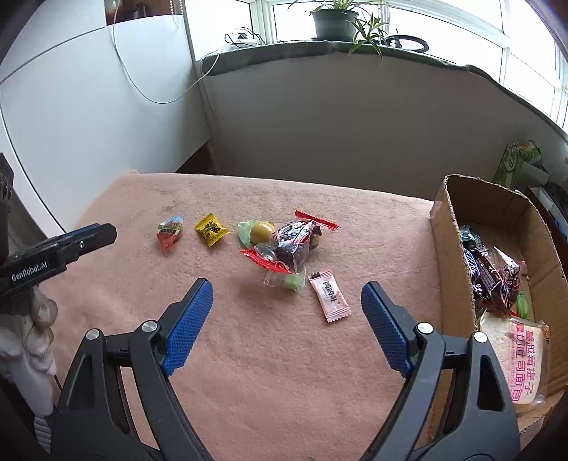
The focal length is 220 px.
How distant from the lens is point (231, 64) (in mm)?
539

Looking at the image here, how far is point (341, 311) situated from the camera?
0.170m

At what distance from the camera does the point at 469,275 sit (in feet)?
0.359

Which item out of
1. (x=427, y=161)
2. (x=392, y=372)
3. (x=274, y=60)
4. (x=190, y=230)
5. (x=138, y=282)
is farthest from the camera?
(x=427, y=161)

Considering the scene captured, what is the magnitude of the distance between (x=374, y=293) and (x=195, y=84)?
80.8 cm

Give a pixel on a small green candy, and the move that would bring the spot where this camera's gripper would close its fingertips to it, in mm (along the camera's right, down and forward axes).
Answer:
(289, 282), offset (3, 14, 56)

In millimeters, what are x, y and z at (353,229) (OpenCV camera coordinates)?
(75, 6, 232)

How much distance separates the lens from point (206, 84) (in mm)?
609

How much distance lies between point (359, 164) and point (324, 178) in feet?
0.465

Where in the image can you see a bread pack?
(522, 358)

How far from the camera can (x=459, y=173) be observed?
581 millimetres

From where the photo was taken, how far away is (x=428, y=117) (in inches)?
19.53

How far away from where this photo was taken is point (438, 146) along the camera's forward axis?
0.549 meters

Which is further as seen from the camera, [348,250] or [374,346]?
[348,250]

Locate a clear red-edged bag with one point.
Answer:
[296, 245]

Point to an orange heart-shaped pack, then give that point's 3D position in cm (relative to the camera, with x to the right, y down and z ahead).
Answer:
(169, 232), at (-13.7, 1.0, 23.4)

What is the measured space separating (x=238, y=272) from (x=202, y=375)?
0.107 metres

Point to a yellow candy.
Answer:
[211, 229]

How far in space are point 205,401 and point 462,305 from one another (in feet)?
0.683

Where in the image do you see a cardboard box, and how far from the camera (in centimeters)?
[451,248], 15.0 centimeters

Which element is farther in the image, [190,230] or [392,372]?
[190,230]

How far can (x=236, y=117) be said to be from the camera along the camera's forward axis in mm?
685

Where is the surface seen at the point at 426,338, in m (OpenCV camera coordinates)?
(0.052, 0.043, 0.061)
